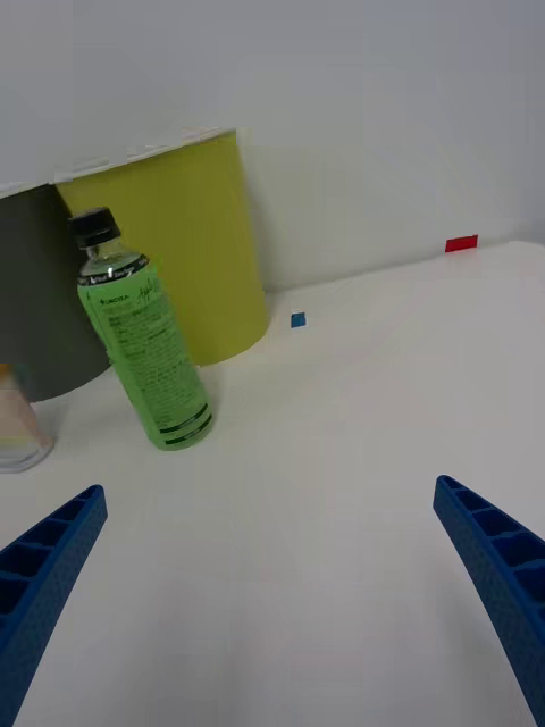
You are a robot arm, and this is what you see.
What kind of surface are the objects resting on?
The objects are resting on a plain, smooth white surface.
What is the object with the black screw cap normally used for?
It is a bottle, which is normally used for holding a liquid.
What size is the bottle at [142, 341] along its longest edge?
Around 20.6 cm
Tell which is farther away: the item at [17, 426] or the bottle at [142, 341].
The item at [17, 426]
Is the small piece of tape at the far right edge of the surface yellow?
No, it is red.
Verify: width of the bottle at [142, 341] > 3 cm?
Yes
